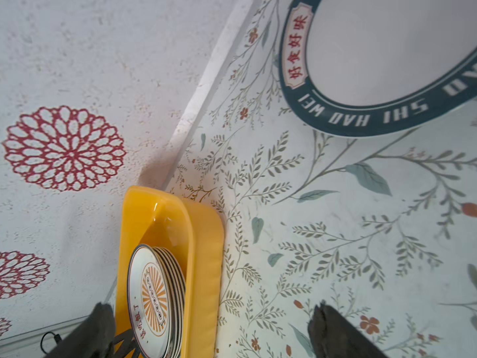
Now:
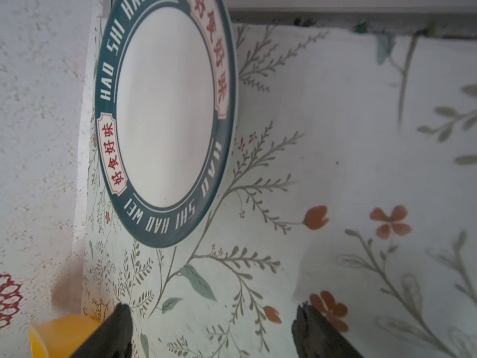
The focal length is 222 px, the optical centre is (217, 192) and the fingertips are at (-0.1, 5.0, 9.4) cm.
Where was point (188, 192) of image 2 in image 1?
[413, 93]
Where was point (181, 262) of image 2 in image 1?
[352, 160]
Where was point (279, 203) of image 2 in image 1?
out of view
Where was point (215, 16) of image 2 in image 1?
out of view
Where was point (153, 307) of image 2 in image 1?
[286, 196]
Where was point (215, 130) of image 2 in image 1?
out of view
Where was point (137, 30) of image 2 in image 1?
out of view
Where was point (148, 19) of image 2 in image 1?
out of view
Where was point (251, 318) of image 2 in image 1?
[438, 211]
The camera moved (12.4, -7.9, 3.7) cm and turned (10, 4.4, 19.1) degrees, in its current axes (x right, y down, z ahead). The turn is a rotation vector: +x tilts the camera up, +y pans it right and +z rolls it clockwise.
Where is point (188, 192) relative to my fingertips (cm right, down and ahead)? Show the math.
Match in image 1: (413, 93)
Lens distortion: small
Without the rotation = (413, 93) rotated by (-10, -4.4, -19.1) degrees = (341, 92)
Parallax in x = 341 − 188 = 153 px
Pixels from centre = 341 − 217 = 124 px
Depth = (focal length × move right − pixels from centre × move ahead) ÷ parallax = (222 × 12.4 − 124 × 3.7) ÷ 153 = (2752.8 − 458.8) ÷ 153 = 2294 ÷ 153 = 15.0 cm
Right of the camera = (x − centre x) × depth ÷ focal length = (188 − 217) × 15.0 ÷ 222 = -2.0 cm
Down from the camera = (y − centre y) × depth ÷ focal length = (192 − 192) × 15.0 ÷ 222 = 0.0 cm
From the fingertips = (right, down, depth) − fingertips = (-2.0, 0.0, 15.0) − (-0.1, 5.0, 9.4) = (-1.9, -5.0, 5.6) cm
Between the fingers? no
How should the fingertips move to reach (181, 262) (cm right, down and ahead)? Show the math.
Match in image 1: (352, 160)
Lens distortion: small
Without the rotation = (352, 160) rotated by (-10, -4.4, -19.1) degrees = (317, 162)
Parallax in x = 317 − 181 = 136 px
Pixels from centre = 317 − 217 = 100 px
Depth = (focal length × move right − pixels from centre × move ahead) ÷ parallax = (222 × 12.4 − 100 × 3.7) ÷ 136 = (2752.8 − 370) ÷ 136 = 2382.8 ÷ 136 = 17.5 cm
Right of the camera ≈ -2.8 cm
Down from the camera ≈ 5.2 cm
From the fingertips = (right, down, depth) − fingertips = (-2.8, 5.2, 17.5) − (-0.1, 5.0, 9.4) = (-2.7, 0.2, 8.1) cm
Between the fingers? no
